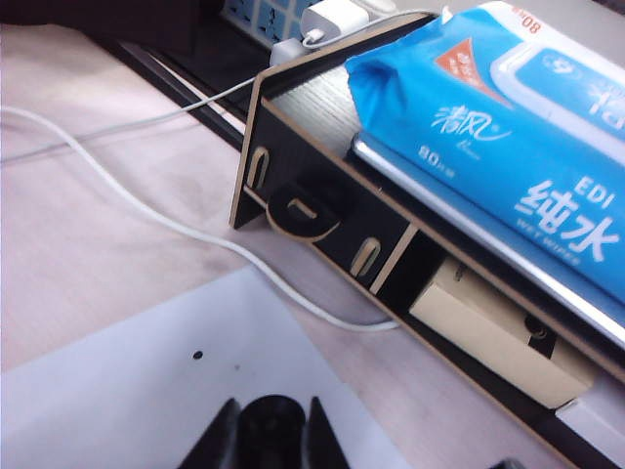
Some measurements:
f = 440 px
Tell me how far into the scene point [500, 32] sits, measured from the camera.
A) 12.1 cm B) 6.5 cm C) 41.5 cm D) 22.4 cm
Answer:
D
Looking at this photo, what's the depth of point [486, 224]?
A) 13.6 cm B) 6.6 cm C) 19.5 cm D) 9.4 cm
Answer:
C
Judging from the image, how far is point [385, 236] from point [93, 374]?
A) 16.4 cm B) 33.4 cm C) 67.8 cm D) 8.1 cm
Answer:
A
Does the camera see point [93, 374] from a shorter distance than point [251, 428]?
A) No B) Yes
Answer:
A
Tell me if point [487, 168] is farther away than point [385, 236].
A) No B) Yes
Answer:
A
